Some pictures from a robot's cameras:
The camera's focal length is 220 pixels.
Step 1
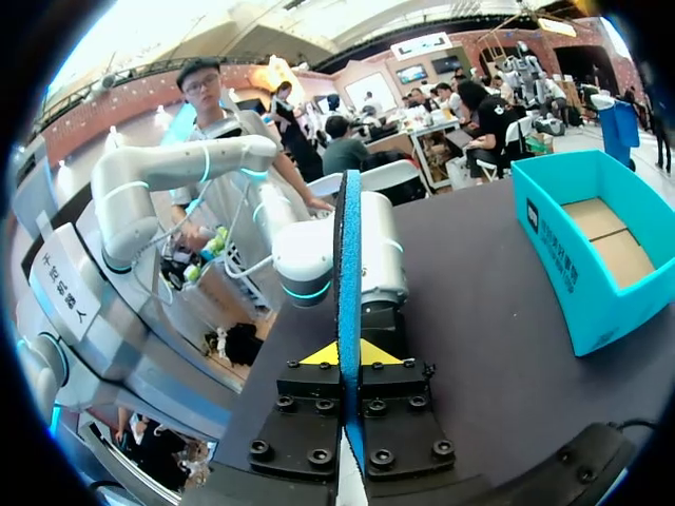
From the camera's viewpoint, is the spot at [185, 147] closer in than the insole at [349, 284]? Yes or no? no
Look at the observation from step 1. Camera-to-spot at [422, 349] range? approximately 0.32 m
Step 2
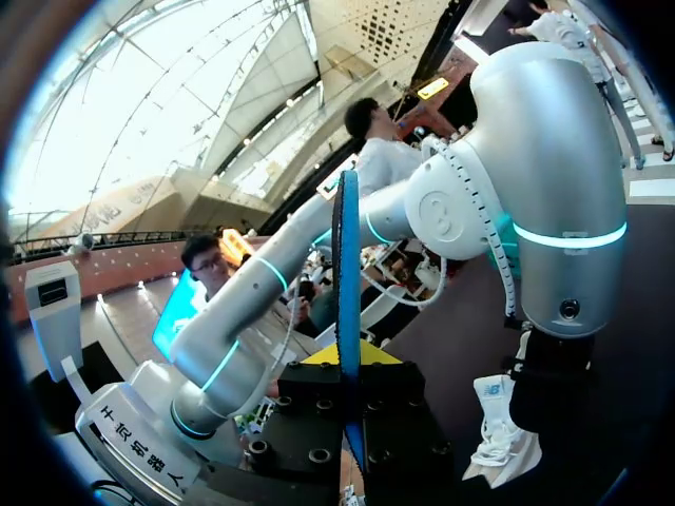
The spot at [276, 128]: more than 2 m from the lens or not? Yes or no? yes
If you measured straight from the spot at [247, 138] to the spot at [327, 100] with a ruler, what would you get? approximately 2.64 m
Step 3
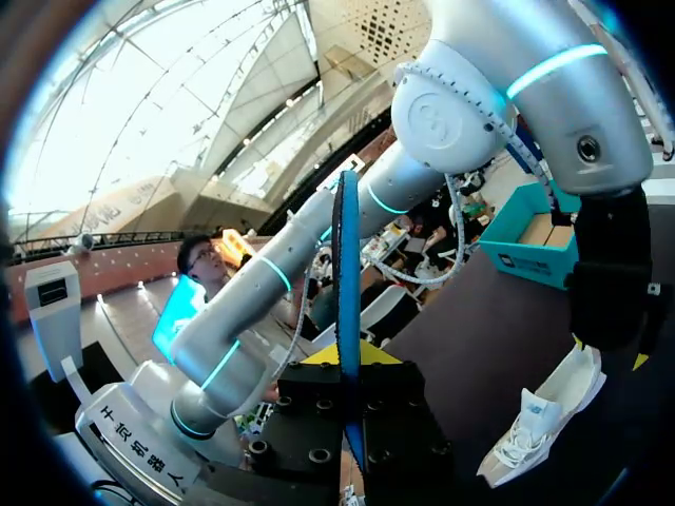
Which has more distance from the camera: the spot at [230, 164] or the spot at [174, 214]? the spot at [230, 164]
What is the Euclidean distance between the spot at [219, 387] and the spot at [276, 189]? approximately 7.56 m
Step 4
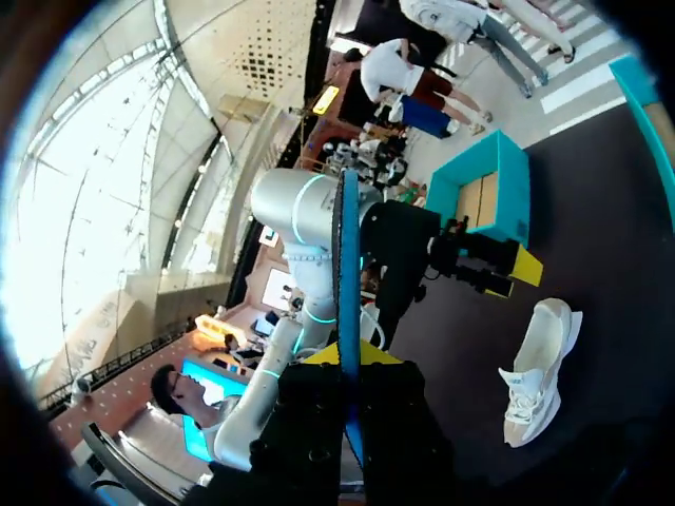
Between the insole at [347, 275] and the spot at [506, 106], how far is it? approximately 2.63 m
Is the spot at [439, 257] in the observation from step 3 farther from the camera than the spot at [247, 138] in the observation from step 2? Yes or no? no
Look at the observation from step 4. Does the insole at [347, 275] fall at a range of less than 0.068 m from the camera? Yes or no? no
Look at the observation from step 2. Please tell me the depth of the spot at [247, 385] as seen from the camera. approximately 0.29 m
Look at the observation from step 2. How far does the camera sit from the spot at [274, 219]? approximately 7.14 m
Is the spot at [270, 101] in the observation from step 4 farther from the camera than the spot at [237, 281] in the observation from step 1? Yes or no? yes
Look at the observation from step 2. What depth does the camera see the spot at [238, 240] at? approximately 4.69 m
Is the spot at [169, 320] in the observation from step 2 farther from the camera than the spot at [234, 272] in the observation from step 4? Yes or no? no
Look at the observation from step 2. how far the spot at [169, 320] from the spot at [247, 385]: approximately 1.48 m
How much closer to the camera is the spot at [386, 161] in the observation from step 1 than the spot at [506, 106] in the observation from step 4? 0.25 m
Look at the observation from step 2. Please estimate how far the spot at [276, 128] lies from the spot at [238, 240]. approximately 3.26 m
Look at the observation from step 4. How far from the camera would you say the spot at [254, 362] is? approximately 2.28 m
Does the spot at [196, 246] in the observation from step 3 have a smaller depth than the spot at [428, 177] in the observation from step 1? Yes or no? yes
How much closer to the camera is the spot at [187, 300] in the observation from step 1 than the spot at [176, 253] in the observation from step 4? 2.80 m
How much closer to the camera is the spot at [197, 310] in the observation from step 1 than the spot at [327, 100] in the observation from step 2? 3.60 m
